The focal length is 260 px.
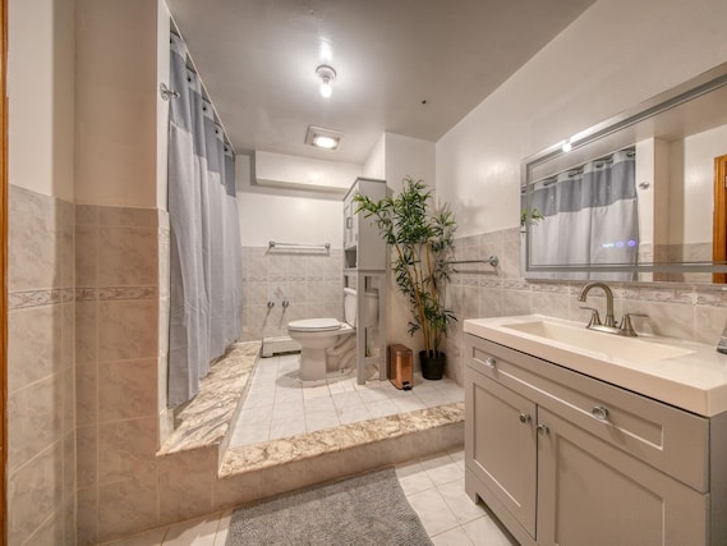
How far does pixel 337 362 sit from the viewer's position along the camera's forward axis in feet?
7.98

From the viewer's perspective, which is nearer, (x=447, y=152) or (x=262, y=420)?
(x=262, y=420)

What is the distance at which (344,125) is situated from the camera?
230 cm

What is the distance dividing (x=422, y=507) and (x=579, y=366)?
0.99 m

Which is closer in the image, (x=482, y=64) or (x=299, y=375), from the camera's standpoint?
(x=482, y=64)

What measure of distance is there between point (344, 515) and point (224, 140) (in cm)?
294

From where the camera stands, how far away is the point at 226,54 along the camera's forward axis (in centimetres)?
159

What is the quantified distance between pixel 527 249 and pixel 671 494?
3.92 feet

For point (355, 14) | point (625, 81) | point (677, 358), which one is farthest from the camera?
point (355, 14)

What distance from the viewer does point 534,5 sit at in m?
1.22

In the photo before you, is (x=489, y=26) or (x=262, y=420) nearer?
(x=489, y=26)

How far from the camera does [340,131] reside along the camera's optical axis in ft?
7.83

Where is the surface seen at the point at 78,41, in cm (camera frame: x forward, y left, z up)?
(111, 114, 93)

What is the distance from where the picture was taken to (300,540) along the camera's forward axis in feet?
3.51

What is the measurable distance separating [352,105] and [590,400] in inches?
86.9

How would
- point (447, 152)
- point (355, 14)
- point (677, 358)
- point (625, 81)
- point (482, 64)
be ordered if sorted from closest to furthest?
1. point (677, 358)
2. point (625, 81)
3. point (355, 14)
4. point (482, 64)
5. point (447, 152)

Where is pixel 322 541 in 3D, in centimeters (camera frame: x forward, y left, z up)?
(106, 16, -107)

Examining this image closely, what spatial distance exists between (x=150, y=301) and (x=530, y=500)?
1.65 metres

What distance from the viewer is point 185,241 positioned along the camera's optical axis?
1.37 m

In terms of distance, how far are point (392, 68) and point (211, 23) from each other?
1001 mm

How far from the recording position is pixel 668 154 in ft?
3.13

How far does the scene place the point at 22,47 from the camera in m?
0.89

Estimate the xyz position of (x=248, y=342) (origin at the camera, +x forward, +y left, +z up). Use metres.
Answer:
(2.96, 1.25, -0.76)
